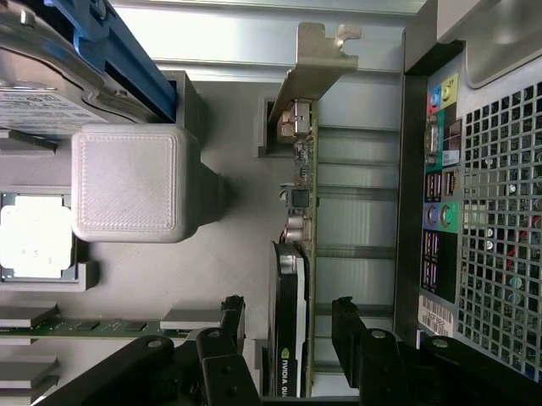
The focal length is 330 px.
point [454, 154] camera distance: 0.179 metres
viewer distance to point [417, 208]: 0.211 metres
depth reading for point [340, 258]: 0.230 metres
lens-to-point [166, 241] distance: 0.081 metres
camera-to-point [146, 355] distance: 0.089 metres
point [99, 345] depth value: 0.220 metres
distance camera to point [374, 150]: 0.230 metres
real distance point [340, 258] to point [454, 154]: 0.097 metres
